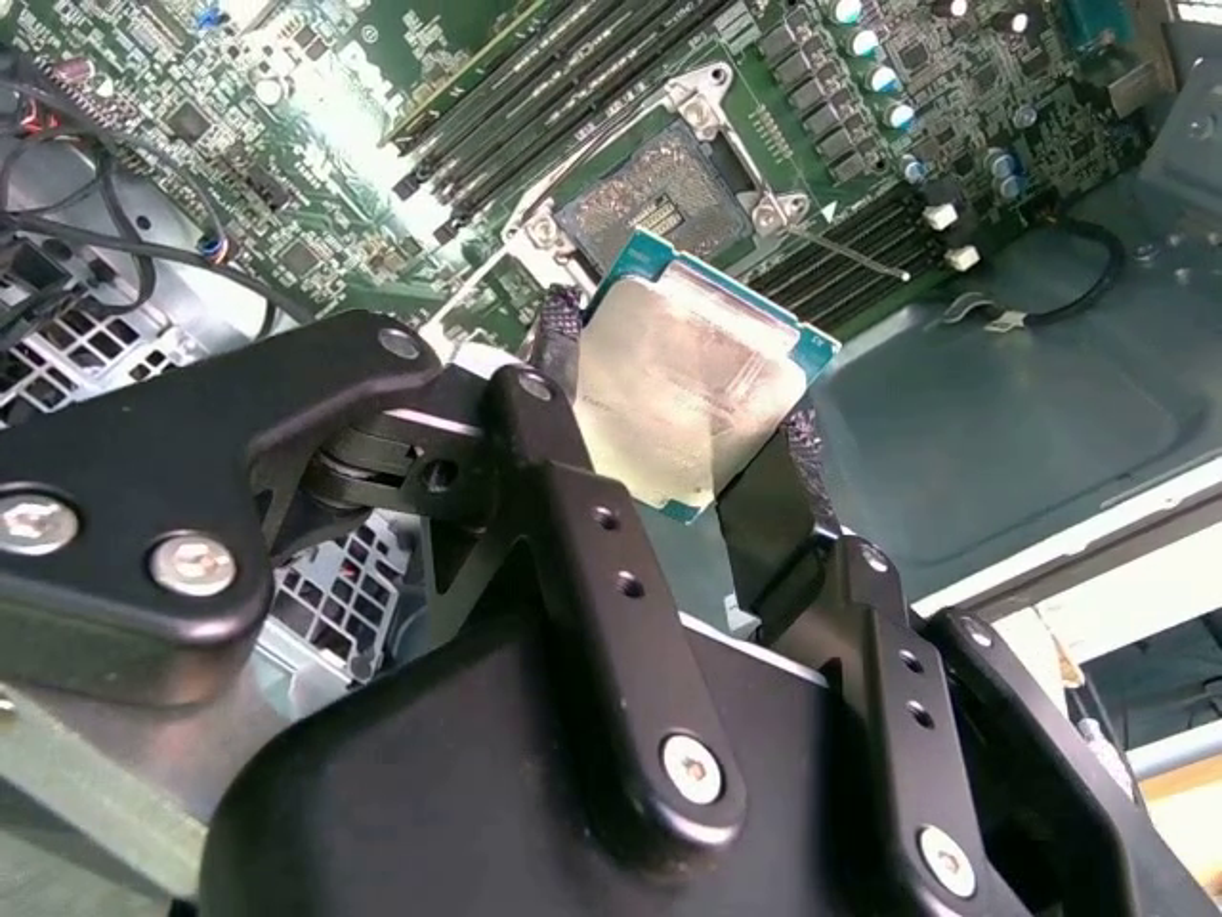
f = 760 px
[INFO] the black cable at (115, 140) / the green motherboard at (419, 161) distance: 110 mm
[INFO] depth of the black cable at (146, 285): 291 mm
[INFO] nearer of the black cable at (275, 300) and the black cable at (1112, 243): the black cable at (1112, 243)
